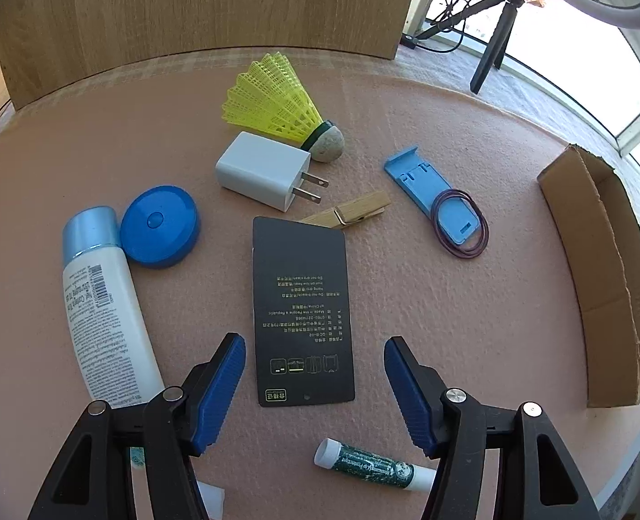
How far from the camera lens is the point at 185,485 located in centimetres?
4.0

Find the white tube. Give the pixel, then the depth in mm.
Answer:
(105, 314), 101 mm

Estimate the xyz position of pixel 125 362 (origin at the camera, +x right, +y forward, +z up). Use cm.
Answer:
(-8.8, 9.8, -4.7)

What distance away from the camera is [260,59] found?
22.4 centimetres

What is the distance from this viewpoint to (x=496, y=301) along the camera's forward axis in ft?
0.54

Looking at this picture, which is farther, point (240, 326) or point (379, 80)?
point (379, 80)

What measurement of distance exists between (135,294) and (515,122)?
1.388 feet

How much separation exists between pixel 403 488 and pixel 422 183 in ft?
0.63

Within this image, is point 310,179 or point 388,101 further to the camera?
point 388,101

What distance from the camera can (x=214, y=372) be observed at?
0.09 metres

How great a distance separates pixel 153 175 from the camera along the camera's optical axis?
0.525 feet

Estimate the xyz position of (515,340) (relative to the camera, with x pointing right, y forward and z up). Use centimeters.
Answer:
(13.9, 15.7, -5.6)

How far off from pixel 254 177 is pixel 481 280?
0.523ft

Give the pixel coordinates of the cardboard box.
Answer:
(604, 273)

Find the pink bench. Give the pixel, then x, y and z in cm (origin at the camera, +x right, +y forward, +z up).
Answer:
(404,301), at (4.9, 15.5, -2.4)

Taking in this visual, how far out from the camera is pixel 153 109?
7.19 inches

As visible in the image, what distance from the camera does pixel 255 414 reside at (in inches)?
4.79

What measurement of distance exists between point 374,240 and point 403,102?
154mm

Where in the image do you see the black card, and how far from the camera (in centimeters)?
[302, 314], 13.7 centimeters

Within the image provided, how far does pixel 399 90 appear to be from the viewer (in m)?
0.23

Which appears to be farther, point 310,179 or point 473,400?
point 310,179

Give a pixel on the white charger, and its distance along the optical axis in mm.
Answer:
[264, 177], 144 mm

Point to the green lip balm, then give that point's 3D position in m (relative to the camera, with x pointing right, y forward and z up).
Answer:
[375, 466], at (0.028, 0.107, -0.100)
